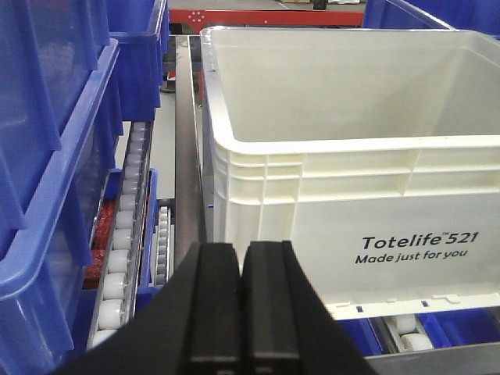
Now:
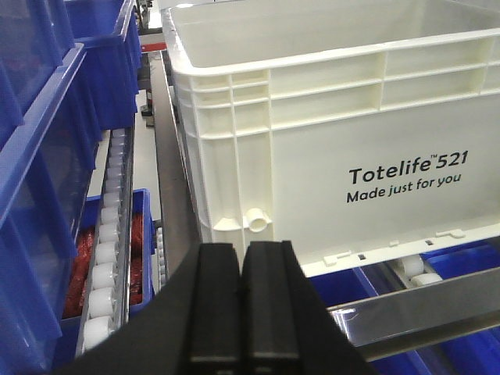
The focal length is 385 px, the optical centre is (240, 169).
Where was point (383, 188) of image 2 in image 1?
[391, 255]
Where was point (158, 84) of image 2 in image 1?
[183, 78]
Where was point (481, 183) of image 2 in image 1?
[485, 260]
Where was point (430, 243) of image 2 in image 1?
[425, 304]
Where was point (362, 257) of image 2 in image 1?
[359, 309]
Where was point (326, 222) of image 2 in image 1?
[333, 277]
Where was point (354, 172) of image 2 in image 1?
[367, 239]
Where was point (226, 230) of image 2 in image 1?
hidden
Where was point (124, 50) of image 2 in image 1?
[156, 49]
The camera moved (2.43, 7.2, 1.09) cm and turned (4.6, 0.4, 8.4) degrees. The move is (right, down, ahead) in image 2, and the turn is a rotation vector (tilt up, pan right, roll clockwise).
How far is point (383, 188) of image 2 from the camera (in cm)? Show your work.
In image 1: (391, 255)
Lens distortion: small
With the camera's turn undone = (391, 255) rotated by (-4.6, -0.4, -8.4) degrees = (404, 264)
Disparity in y = 264 − 188 = 76 px
Pixels from centre = 264 − 169 = 95 px
Depth = (focal length × move down − pixels from centre × move ahead) ÷ disparity = (385 × 7.2 − 95 × 1.09) ÷ 76 = (2772 − 103.55) ÷ 76 = 2668.45 ÷ 76 = 35.1 cm
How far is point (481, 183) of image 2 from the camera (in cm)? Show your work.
In image 1: (485, 260)
Lens distortion: small
With the camera's turn undone = (485, 260) rotated by (-4.6, -0.4, -8.4) degrees = (499, 255)
Disparity in y = 255 − 183 = 72 px
Pixels from centre = 255 − 169 = 86 px
Depth = (focal length × move down − pixels from centre × move ahead) ÷ disparity = (385 × 7.2 − 86 × 1.09) ÷ 72 = (2772 − 93.74) ÷ 72 = 2678.26 ÷ 72 = 37.2 cm
